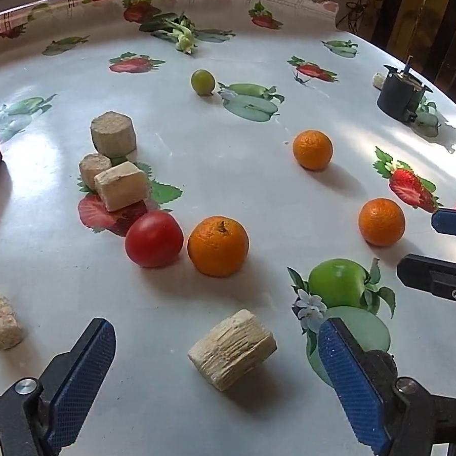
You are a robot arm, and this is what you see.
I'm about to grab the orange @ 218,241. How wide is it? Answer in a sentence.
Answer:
A grasp on the orange @ 218,241 requires a jaw opening of about 3.4 cm.
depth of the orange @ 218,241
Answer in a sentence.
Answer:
Seen from the camera, the orange @ 218,241 lies at a depth of 16.8 cm.
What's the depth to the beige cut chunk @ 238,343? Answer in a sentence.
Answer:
Measured from the camera, the beige cut chunk @ 238,343 is 13.7 cm away.
